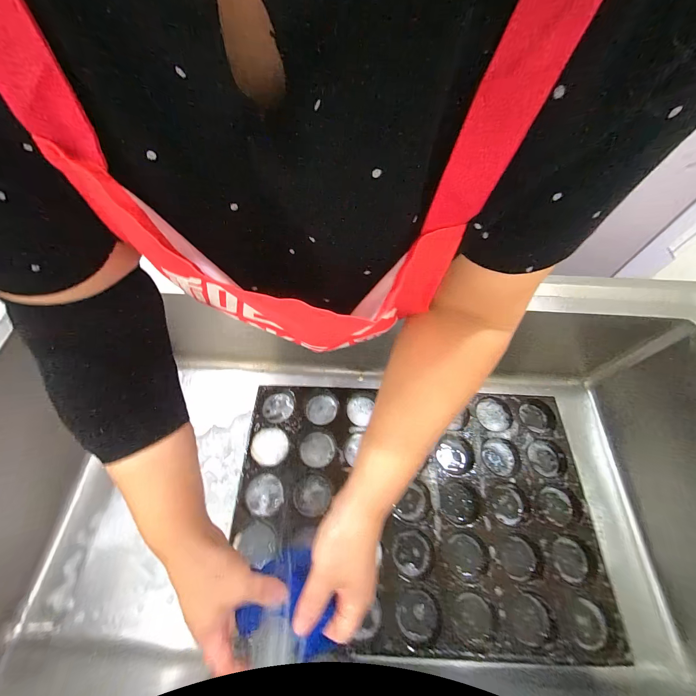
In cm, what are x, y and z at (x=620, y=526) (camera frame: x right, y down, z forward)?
(49.8, 32.5, 56.6)

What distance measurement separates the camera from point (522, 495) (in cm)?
54.8

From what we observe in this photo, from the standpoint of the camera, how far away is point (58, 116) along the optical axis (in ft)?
0.415

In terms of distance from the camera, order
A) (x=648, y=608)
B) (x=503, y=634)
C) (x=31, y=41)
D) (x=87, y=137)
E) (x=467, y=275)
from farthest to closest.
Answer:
(x=648, y=608) > (x=503, y=634) > (x=467, y=275) > (x=87, y=137) > (x=31, y=41)

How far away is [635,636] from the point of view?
1.643ft

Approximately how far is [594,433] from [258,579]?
0.691 meters

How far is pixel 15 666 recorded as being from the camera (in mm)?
463

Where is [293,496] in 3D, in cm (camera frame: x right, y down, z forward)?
(-9.4, 25.4, 53.0)

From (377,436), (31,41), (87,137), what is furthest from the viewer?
(377,436)

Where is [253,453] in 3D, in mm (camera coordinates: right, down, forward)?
(-168, 189, 554)

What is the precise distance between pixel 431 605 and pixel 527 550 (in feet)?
0.587

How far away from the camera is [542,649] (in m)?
0.448

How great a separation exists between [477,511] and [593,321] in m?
0.498

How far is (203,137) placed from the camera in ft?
0.527

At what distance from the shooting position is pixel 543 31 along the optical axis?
10.3 cm

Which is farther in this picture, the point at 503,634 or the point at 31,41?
the point at 503,634

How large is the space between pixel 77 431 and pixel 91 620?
1.582 feet

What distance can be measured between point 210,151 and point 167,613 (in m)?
0.671

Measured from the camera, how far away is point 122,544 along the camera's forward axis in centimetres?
54.5

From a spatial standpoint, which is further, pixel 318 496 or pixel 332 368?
pixel 332 368

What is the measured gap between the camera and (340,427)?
0.593 m

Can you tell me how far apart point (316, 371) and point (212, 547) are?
1.495 feet

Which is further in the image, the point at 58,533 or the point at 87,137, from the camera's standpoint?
the point at 58,533
